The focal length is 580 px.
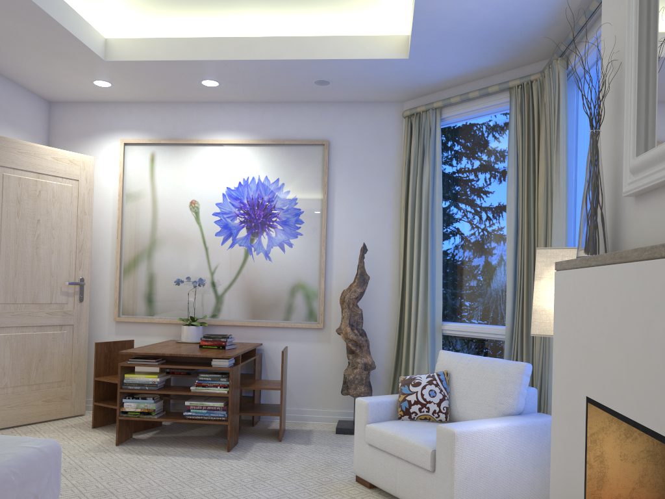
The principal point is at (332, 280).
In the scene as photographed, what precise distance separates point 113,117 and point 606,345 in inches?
172

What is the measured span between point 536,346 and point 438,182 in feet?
4.51

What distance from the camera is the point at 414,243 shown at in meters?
4.26

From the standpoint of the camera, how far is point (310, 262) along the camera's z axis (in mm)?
4479

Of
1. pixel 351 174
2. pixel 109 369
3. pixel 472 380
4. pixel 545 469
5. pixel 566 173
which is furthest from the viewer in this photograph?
pixel 351 174

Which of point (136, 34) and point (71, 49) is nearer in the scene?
point (71, 49)

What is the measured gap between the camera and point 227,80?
4102 mm

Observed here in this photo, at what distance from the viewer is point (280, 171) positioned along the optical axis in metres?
4.52

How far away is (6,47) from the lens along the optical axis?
362cm

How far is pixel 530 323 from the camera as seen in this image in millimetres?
3570

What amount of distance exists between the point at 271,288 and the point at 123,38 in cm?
202

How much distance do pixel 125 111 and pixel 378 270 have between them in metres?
2.42

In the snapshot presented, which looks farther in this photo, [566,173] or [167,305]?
[167,305]

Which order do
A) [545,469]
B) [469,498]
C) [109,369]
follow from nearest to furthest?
[469,498] < [545,469] < [109,369]

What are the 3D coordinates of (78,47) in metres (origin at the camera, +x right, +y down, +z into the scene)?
(-1.59, -1.46, 3.60)

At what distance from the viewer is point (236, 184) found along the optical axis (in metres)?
4.55

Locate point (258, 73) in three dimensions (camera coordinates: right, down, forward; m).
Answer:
(-0.51, -1.42, 3.95)

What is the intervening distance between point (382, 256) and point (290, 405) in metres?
1.36

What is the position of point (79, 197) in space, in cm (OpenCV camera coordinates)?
(-194, -64, 441)

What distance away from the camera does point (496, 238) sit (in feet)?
12.8

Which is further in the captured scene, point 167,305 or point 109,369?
point 167,305

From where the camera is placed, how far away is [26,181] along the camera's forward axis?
409cm

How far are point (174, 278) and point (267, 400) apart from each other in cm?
122
